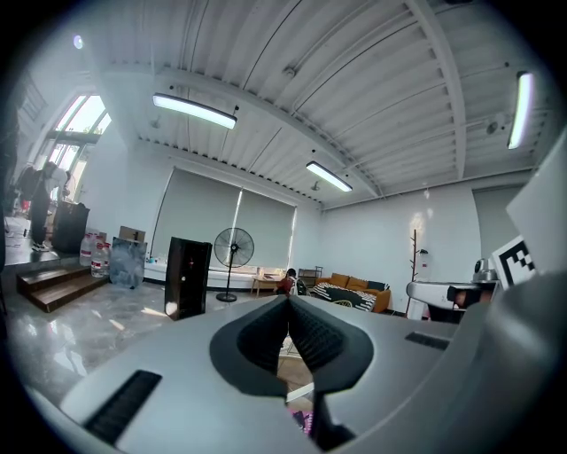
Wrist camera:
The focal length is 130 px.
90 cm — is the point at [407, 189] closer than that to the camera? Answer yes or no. no
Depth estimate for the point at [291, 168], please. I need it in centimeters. about 277 cm
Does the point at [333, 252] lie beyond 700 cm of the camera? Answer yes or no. no
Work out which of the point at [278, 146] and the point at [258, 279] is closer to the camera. the point at [278, 146]
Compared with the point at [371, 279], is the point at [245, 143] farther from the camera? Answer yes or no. no
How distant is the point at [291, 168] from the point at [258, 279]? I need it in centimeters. about 250 cm
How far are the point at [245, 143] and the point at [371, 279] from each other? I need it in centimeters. about 395 cm
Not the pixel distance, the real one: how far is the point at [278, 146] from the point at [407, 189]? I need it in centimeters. about 284 cm
